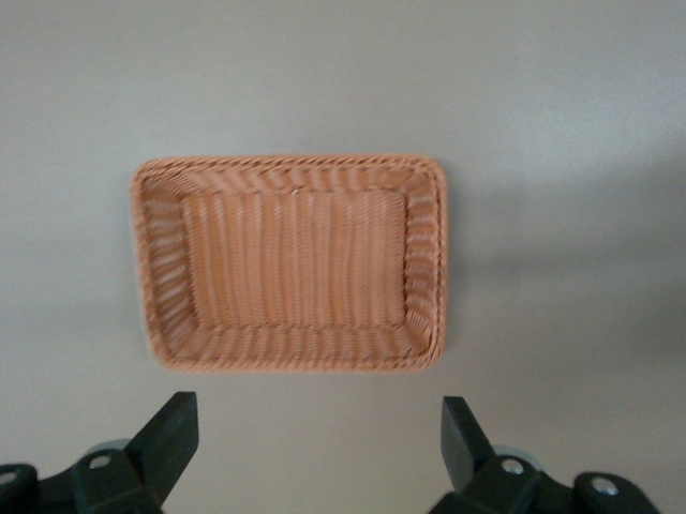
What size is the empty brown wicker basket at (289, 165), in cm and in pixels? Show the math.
Actual size ~ 34.2 cm
Opposite edges: (137, 263), (445, 263)
Size in the image = 445 - 137 = 308 px
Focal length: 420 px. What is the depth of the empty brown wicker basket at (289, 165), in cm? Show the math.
Distance from the camera = focal length * actual size / size in the image = 420 * 34.2 / 308 = 46.6 cm
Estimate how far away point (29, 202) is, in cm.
51.0
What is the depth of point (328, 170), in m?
0.456
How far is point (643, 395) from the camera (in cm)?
55.4
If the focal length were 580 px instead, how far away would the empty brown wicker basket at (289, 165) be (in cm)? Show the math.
Distance from the camera = focal length * actual size / size in the image = 580 * 34.2 / 308 = 64.4 cm
